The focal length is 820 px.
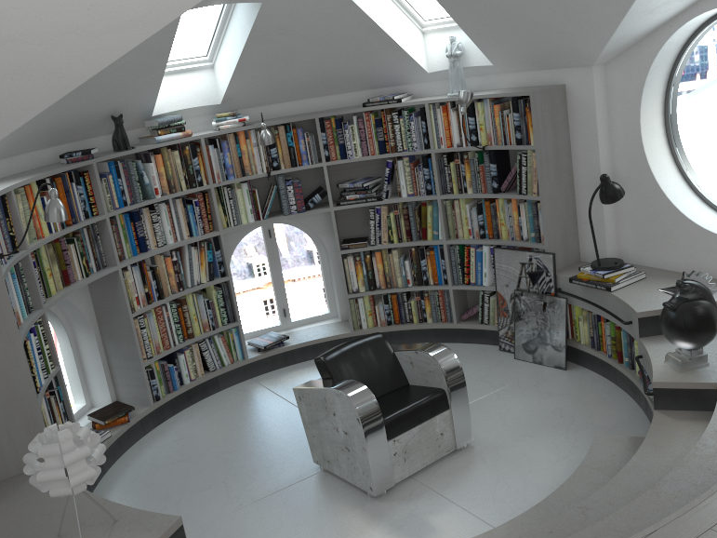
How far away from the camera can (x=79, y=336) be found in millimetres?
6287

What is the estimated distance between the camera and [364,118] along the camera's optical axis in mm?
6667

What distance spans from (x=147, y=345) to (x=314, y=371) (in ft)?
4.58

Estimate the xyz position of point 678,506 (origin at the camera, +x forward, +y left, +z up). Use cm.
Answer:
(343, -134, -100)

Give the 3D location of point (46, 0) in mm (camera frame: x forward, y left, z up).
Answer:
(2430, 906, 782)

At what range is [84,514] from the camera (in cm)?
384

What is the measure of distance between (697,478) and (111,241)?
4164 millimetres

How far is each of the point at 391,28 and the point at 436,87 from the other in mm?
790

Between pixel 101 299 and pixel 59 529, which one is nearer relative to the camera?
pixel 59 529

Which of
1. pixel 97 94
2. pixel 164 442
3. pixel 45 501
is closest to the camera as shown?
pixel 45 501

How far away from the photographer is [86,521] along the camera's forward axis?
3773mm

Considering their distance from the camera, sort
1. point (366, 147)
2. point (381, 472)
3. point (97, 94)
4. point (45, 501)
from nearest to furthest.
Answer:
point (45, 501)
point (381, 472)
point (97, 94)
point (366, 147)

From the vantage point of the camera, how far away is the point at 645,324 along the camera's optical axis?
515cm

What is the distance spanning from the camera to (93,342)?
6.28m

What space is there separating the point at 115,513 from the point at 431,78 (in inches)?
168

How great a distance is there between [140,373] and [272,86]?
2471mm

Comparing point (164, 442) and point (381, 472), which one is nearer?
point (381, 472)

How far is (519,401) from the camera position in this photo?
575cm

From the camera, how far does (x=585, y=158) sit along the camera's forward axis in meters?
6.02

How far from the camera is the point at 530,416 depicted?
5.52m

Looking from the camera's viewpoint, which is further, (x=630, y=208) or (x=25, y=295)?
(x=630, y=208)

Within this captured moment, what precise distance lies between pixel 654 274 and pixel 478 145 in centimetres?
165

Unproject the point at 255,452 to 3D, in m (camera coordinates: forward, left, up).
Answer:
(5.66, 0.70, -1.25)
